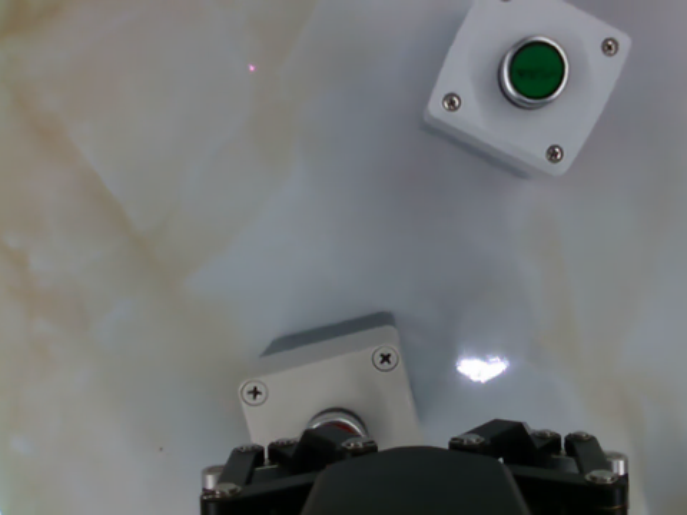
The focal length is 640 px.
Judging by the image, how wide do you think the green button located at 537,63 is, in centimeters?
2.4 centimeters.

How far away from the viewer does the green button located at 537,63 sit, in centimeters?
27.8 centimeters.

